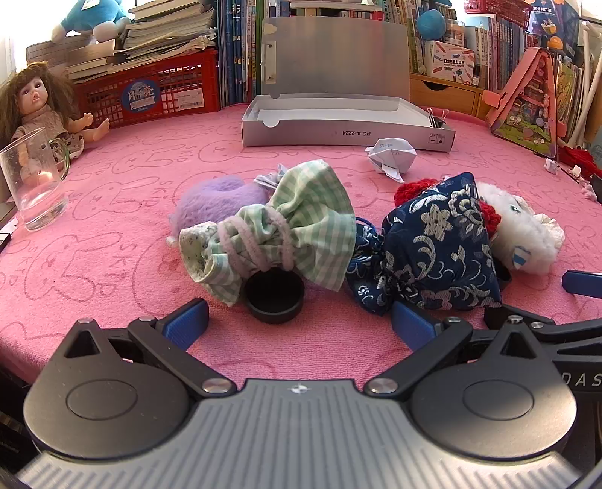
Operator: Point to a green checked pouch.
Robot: (278,241)
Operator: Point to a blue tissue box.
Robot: I'd need a view that shows the blue tissue box, and this one doesn't.
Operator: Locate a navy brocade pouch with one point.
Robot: (432,245)
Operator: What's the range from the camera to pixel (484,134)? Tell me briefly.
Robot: Roughly 19.2 inches.
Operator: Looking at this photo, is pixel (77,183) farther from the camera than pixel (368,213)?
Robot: yes
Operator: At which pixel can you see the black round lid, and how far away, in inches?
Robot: (274,299), 6.1 inches
